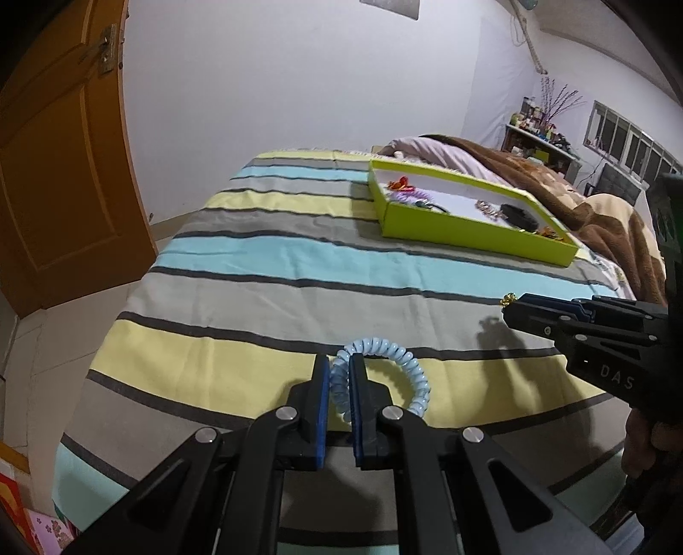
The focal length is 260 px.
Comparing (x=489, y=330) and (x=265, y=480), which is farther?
(x=489, y=330)

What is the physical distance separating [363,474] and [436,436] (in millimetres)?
53

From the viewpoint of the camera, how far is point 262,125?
991 mm

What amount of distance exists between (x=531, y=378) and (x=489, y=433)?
0.191 feet

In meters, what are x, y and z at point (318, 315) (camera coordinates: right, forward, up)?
(-0.012, 0.164, -0.014)

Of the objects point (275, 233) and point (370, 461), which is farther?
point (275, 233)

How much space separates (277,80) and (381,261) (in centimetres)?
116.9

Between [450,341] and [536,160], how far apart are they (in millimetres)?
2556

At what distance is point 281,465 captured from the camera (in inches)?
2.38

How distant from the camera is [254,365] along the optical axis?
0.436 feet

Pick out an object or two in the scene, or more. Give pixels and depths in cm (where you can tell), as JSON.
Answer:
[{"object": "light blue spiral hair tie", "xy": [409, 367]}, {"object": "brown blanket", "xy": [555, 187]}, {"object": "gold beads", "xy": [507, 299], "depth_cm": 16.2}]

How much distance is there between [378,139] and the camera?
4.293 ft

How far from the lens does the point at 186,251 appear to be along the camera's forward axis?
19.7 cm

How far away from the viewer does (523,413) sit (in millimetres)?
119

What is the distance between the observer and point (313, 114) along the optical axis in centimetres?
105.5

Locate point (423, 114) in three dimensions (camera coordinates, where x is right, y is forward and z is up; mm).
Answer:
(536, 1294, 1114)

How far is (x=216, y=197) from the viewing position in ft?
0.89

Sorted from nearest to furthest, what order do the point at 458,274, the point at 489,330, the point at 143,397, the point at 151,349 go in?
the point at 143,397, the point at 151,349, the point at 489,330, the point at 458,274
